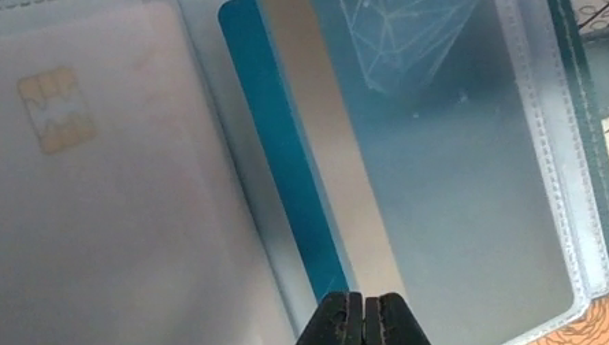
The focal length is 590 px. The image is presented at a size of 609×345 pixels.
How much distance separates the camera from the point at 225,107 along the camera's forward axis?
0.110 meters

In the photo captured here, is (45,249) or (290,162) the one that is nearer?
(45,249)

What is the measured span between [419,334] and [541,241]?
61 millimetres

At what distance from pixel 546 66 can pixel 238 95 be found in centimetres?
6.5

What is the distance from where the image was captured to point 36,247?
0.276ft

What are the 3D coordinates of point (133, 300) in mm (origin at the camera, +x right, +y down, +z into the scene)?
(-25, 19, 94)

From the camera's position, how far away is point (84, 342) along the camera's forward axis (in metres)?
0.088

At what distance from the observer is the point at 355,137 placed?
114 mm

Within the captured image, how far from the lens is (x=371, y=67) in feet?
0.367

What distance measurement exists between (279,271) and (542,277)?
57 mm

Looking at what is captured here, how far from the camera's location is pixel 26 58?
0.084 meters

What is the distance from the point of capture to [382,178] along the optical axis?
4.59 inches

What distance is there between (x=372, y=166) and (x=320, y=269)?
0.022m

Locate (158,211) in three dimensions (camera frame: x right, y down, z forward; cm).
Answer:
(-2.3, 0.6, 9.8)

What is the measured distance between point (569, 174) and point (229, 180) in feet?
0.239

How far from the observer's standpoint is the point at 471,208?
0.122 meters

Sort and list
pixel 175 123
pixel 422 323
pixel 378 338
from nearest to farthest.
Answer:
pixel 378 338, pixel 175 123, pixel 422 323

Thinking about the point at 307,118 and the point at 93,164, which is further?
the point at 307,118

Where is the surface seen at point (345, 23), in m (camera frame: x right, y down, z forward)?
(0.008, -0.028, 0.110)

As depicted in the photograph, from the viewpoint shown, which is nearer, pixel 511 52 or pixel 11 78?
pixel 11 78

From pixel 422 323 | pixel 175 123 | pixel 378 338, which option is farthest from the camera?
pixel 422 323

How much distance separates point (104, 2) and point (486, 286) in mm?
92

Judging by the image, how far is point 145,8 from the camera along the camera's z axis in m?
0.099
